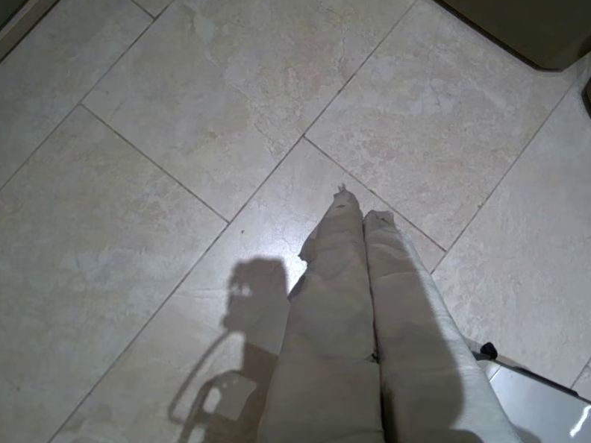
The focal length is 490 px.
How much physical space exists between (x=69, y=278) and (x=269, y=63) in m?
0.550

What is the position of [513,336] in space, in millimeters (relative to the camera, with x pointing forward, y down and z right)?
(899, 219, 413)

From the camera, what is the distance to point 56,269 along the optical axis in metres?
0.891

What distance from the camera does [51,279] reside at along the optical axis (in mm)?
888

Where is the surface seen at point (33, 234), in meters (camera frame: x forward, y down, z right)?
(0.899, 0.024, -0.474)

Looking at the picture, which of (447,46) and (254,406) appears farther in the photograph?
(447,46)

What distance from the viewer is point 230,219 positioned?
0.917 m

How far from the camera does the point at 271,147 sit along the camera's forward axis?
0.942m

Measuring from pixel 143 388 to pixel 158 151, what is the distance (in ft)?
1.422

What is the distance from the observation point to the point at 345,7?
39.17 inches

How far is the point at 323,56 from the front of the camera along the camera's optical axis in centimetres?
97.5

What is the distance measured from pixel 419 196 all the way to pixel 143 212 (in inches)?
20.50

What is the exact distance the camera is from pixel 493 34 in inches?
38.24

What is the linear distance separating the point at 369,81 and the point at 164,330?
615mm

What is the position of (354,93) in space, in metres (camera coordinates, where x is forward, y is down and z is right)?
(0.965, -0.251, 0.114)

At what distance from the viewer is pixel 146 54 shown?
960mm

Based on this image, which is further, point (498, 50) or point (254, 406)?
point (498, 50)

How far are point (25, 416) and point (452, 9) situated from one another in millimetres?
1122

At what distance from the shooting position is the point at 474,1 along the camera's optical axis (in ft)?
3.037

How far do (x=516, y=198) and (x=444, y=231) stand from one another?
0.530 ft
